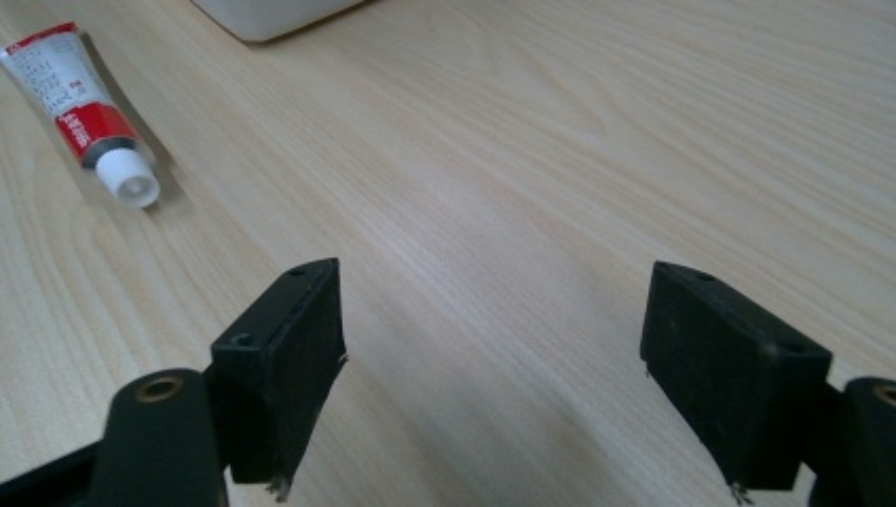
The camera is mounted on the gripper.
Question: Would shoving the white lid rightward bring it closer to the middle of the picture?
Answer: Yes.

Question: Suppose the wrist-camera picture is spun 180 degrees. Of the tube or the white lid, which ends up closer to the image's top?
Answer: The white lid.

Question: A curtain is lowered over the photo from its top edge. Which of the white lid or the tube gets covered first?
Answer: The tube.

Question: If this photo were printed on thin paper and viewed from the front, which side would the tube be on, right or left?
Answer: Left.

